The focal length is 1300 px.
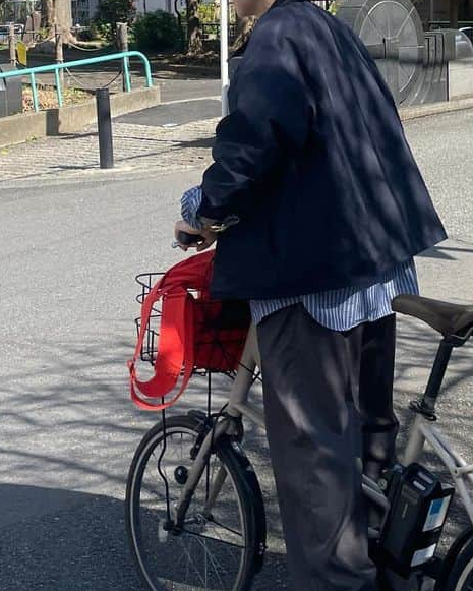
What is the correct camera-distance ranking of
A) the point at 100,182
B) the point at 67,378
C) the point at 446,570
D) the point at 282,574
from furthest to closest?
the point at 100,182
the point at 67,378
the point at 282,574
the point at 446,570

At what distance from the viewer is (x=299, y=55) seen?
3.21 meters

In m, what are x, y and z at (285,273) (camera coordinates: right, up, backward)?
(0.12, 0.06, -3.20)

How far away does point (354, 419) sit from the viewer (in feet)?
10.8

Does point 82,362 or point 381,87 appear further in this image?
point 82,362

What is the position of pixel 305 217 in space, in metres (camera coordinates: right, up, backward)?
(0.17, 0.20, -3.21)

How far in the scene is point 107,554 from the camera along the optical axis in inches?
177

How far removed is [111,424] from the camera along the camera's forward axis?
5788mm

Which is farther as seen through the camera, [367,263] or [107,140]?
[107,140]

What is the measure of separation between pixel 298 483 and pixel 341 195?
0.72m

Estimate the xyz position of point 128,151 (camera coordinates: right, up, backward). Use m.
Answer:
(-1.22, 1.64, -14.75)

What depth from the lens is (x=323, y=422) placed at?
128 inches

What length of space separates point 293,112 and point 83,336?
4.28 m

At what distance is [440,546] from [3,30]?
38211 mm

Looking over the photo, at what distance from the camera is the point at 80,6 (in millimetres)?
58319

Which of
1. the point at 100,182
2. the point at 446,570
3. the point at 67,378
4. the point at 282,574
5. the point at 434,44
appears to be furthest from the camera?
the point at 434,44

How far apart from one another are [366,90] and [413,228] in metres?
0.38

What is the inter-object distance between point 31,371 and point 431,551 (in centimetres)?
373

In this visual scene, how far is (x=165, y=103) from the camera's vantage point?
1916 centimetres

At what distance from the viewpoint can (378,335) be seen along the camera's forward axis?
3437 mm

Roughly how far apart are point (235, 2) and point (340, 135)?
528mm

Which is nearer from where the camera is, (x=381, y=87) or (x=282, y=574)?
(x=381, y=87)

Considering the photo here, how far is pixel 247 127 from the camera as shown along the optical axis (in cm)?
315
